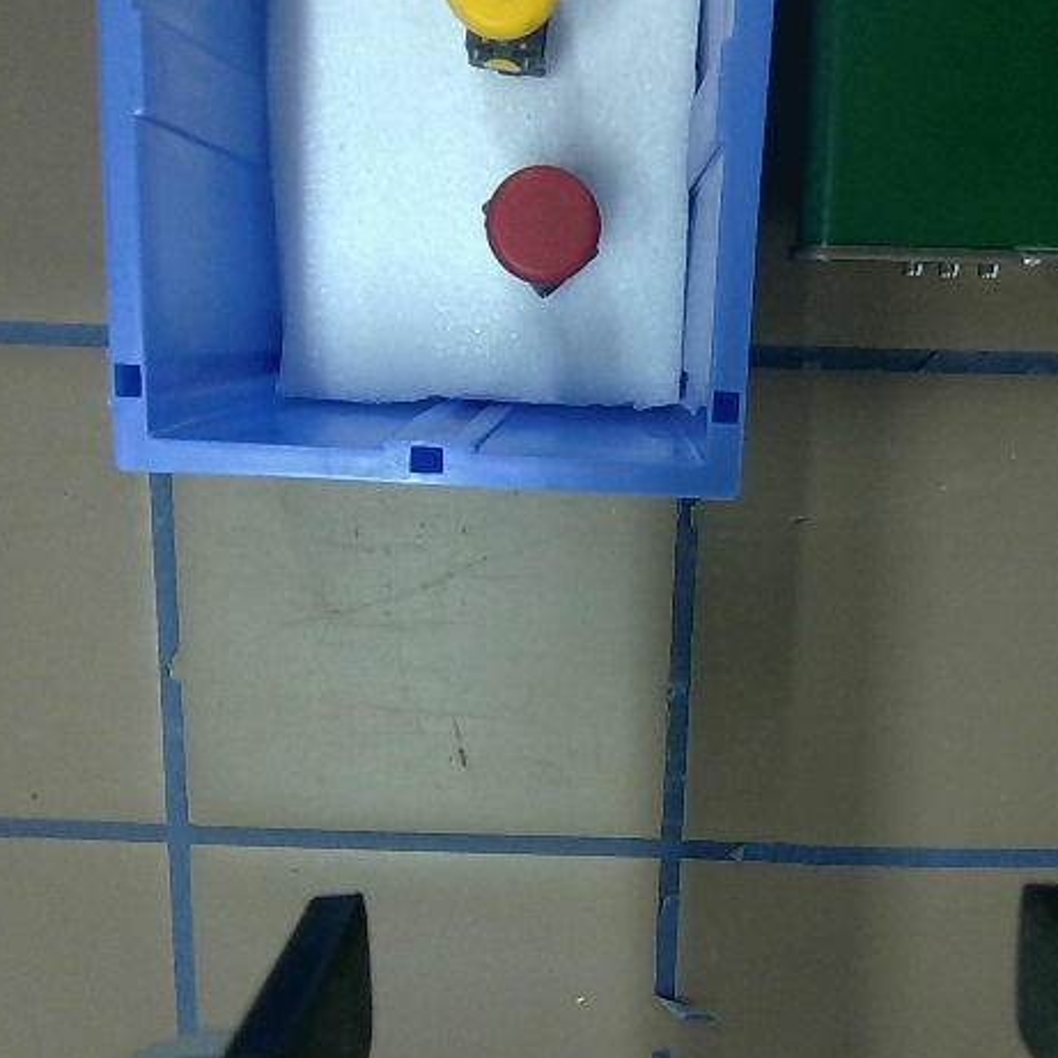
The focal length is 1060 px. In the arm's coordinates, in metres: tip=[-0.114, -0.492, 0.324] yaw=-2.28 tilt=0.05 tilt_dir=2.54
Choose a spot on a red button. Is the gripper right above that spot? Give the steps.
Red button: pixel (542, 221)
Spot straight below the gripper: (631, 547)
Error right in the image ≈ -0.030 m
Error up in the image ≈ 0.130 m
Image right, in the arm's axes = (cos(yaw), sin(yaw)) = (cos(-2.28), sin(-2.28)) = (-0.651, -0.759)
Image up, in the arm's axes = (-sin(yaw), cos(yaw)) = (0.759, -0.651)
Move = error right × image right + error up × image up = -0.030 × (-0.651, -0.759) + 0.130 × (0.759, -0.651) = (0.118, -0.062) m
Goal = tip + move = (-0.114, -0.492) + (0.118, -0.062) = (0.004, -0.554) m
Distance to move = √(0.118² + (-0.062)²) = 0.133 m
Lined up (within 0.02 m)? 0.133 ≥ 0.02, so no
